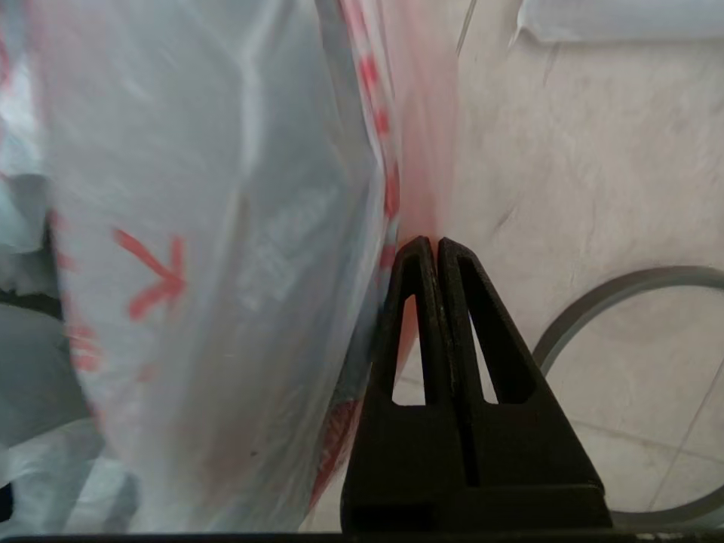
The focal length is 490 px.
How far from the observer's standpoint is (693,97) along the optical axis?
32.3cm

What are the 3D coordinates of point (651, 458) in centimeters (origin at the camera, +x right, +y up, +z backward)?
(26.1, -16.9, -41.6)

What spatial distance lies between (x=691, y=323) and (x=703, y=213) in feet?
0.32

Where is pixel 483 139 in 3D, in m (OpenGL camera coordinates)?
(0.087, 0.095, -0.342)

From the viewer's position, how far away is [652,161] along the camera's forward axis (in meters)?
0.34

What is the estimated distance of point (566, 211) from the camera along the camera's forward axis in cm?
35.2

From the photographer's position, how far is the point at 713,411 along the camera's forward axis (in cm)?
40.3

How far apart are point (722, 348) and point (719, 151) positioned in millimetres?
170

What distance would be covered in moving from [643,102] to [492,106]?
0.348 feet

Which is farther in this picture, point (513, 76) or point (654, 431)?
point (654, 431)

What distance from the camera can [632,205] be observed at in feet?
1.13

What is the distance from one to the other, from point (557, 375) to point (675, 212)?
158 millimetres

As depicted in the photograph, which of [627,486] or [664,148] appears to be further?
[627,486]

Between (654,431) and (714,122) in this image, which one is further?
(654,431)

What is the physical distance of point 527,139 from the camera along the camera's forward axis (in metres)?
0.34

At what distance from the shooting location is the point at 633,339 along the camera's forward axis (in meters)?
0.39

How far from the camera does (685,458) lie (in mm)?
415

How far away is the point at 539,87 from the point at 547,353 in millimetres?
205

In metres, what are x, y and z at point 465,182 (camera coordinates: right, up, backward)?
(0.077, 0.065, -0.353)

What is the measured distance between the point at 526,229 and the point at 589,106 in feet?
0.32

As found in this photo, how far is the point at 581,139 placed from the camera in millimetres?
336
